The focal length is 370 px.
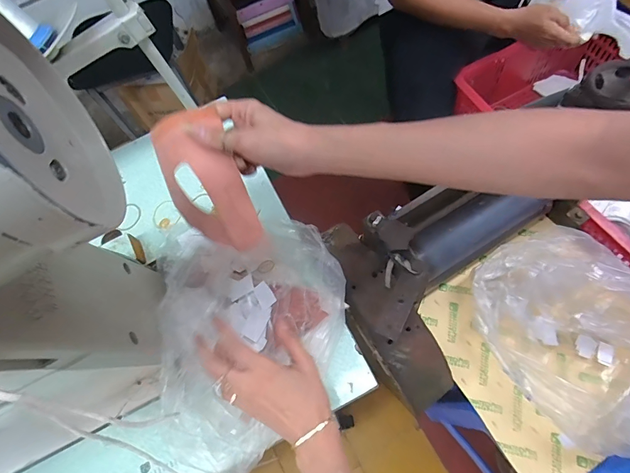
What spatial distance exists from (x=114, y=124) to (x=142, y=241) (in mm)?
897

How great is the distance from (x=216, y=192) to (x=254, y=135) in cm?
6.7

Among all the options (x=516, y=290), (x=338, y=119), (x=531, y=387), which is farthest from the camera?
(x=338, y=119)

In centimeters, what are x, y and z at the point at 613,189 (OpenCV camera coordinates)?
(21.3, -3.3, 26.6)

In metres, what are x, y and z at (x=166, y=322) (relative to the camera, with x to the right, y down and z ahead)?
(-0.168, 0.098, 0.424)

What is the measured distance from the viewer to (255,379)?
356 millimetres

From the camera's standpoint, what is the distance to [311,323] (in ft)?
1.43

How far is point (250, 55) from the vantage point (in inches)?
67.56

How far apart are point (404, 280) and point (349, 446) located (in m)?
0.76

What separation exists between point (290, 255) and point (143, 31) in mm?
324

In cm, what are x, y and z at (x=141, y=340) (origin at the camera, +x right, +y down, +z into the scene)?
(-16.9, 10.1, 36.3)

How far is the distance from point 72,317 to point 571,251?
702 mm

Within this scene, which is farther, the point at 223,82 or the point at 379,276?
the point at 223,82

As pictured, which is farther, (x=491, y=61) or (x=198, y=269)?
(x=491, y=61)

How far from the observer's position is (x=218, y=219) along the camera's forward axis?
1.229 feet

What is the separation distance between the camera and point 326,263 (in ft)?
1.41

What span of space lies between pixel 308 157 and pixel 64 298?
0.23 meters

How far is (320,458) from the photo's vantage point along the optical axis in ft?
1.11

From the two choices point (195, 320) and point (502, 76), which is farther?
point (502, 76)

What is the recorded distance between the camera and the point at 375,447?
1027 millimetres

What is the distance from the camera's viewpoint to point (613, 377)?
0.61 metres

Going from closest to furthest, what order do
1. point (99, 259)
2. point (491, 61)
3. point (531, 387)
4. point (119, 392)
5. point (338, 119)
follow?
point (99, 259)
point (119, 392)
point (531, 387)
point (491, 61)
point (338, 119)

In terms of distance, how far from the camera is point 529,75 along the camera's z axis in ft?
3.35
